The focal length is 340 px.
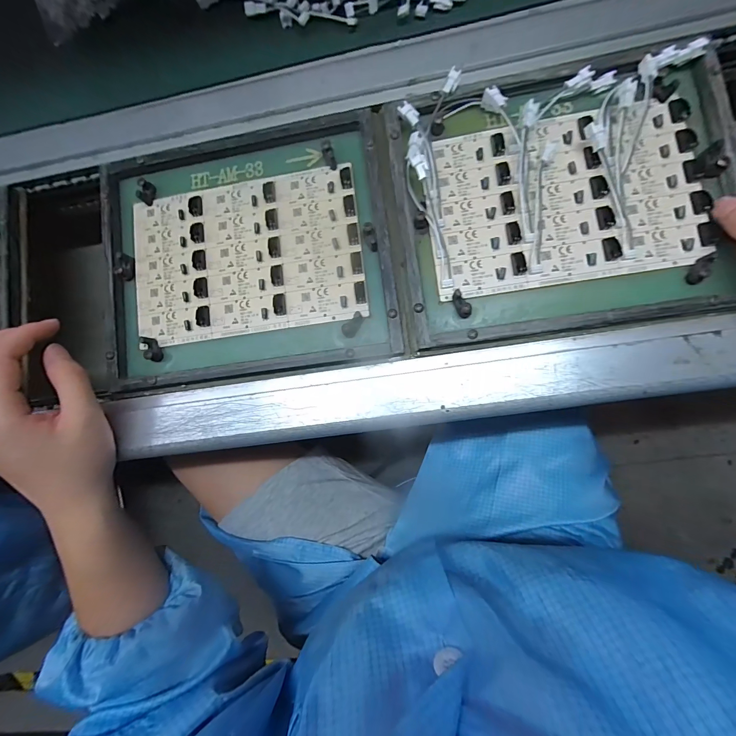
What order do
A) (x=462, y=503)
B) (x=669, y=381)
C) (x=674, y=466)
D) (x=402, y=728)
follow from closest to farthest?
(x=402, y=728), (x=669, y=381), (x=462, y=503), (x=674, y=466)

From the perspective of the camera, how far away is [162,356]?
0.930 feet

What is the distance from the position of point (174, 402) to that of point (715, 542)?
1.224 metres

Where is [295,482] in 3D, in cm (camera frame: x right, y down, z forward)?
(-9.4, 14.9, 44.8)

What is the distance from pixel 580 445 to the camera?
0.432 metres

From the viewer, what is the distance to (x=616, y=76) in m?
0.253

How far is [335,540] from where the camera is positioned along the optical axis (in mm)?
425

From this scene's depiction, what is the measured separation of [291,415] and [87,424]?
139mm

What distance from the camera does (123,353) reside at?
28.3 cm

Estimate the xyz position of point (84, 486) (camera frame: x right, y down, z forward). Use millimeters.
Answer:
(-205, 85, 248)

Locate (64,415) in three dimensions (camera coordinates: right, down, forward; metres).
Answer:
(-0.204, 0.032, 0.231)

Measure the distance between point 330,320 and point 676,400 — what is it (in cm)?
102.5

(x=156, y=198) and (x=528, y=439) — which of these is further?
(x=528, y=439)

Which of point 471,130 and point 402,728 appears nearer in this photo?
point 402,728

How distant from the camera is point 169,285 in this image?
28.7 cm

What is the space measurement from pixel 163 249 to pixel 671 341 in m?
0.393

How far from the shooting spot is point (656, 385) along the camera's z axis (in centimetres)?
23.2

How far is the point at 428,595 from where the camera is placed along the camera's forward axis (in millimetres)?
264

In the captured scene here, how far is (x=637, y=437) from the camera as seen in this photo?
0.915 metres

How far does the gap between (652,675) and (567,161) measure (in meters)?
0.327

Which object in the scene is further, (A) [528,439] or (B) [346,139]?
(A) [528,439]

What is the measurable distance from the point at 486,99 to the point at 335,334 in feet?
0.696

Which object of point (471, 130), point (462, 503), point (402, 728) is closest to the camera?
point (402, 728)
